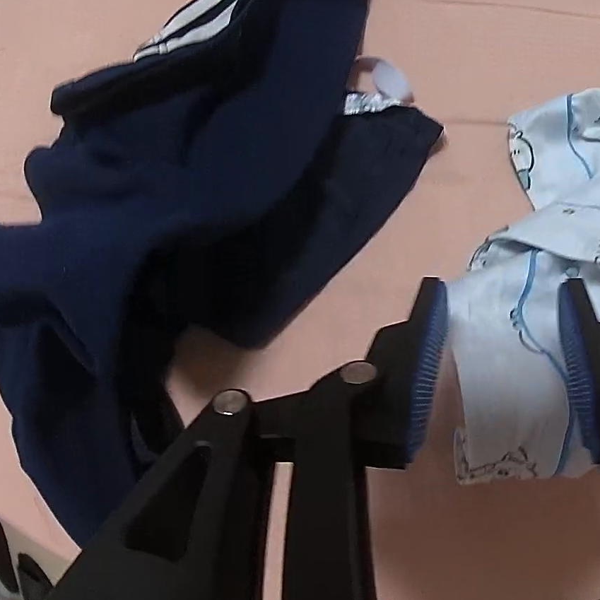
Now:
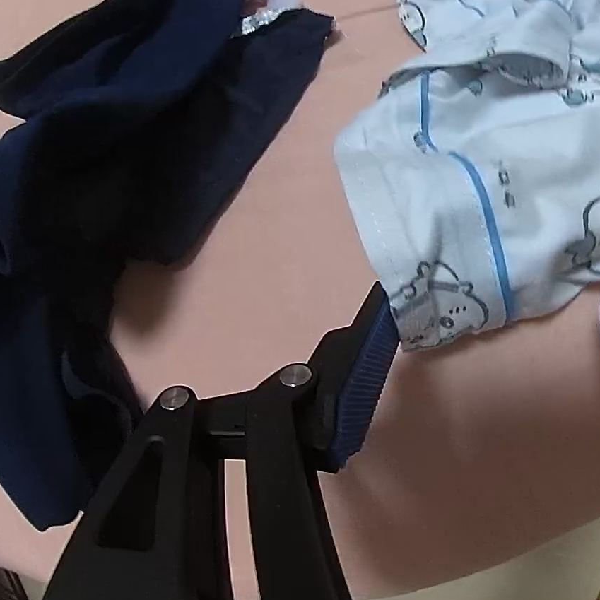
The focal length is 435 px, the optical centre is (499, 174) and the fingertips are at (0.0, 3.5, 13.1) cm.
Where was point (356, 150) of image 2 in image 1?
[461, 320]
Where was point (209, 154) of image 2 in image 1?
[295, 249]
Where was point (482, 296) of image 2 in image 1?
[538, 471]
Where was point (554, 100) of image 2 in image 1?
out of view
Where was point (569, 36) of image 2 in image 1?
out of view
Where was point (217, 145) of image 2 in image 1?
[305, 242]
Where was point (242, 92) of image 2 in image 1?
[337, 186]
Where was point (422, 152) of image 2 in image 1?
[519, 338]
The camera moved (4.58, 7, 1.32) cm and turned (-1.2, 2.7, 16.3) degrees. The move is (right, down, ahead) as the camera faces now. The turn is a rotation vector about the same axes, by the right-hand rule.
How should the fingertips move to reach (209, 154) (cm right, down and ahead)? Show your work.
Same point in image 1: (295, 249)
Lens distortion: too large to triangulate
Depth: about 17.8 cm
Right of the camera: about -14.2 cm
Down from the camera: about -1.0 cm
From the fingertips = (right, down, depth) - fingertips = (-14.2, -1.0, 17.8) - (0.0, 3.5, 13.1) = (-14.2, -4.5, 4.7) cm
Is that point where the fingertips would close? no
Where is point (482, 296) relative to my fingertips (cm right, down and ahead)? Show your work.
Same point in image 1: (538, 471)
Lens distortion: too large to triangulate
Depth: about 13.9 cm
Right of the camera = (x - centre x) * depth / focal length = (482 - 499) * 13.9 / 435 = -0.5 cm
Down from the camera = (y - centre y) * depth / focal length = (296 - 174) * 13.9 / 435 = 3.9 cm
From the fingertips = (right, down, depth) - fingertips = (-0.5, 3.9, 13.9) - (0.0, 3.5, 13.1) = (-0.5, 0.4, 0.8) cm
Is that point where the fingertips would close? maybe
